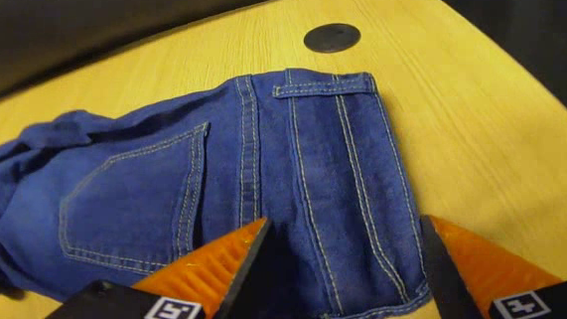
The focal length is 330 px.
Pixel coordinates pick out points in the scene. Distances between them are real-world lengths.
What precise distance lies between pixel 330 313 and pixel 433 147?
135 mm

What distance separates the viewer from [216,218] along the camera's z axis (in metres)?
0.179

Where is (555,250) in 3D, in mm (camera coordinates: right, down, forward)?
(141, 69, 122)

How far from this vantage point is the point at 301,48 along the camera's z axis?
0.989 ft

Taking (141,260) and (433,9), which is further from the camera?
(433,9)

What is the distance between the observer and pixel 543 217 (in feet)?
0.447

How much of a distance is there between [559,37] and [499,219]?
0.473 metres

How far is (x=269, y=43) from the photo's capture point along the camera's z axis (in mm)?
323

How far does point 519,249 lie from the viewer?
13.2cm

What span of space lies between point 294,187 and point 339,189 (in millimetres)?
24

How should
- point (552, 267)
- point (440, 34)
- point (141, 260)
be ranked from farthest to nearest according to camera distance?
point (440, 34) → point (141, 260) → point (552, 267)

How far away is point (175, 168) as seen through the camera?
20.8 cm

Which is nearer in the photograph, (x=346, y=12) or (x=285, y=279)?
(x=285, y=279)

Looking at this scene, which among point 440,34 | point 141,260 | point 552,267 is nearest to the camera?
point 552,267

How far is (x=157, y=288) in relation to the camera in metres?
0.093

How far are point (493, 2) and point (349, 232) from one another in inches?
20.23

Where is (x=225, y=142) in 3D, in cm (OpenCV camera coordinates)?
(-3.8, -1.1, 20.9)

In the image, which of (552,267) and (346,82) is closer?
(552,267)

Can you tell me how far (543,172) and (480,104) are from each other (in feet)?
0.256

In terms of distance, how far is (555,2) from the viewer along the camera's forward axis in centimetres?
31.3

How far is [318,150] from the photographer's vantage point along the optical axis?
181 millimetres

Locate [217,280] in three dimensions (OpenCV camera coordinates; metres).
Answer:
(-0.024, 0.048, 0.103)

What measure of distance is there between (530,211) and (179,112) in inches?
9.90
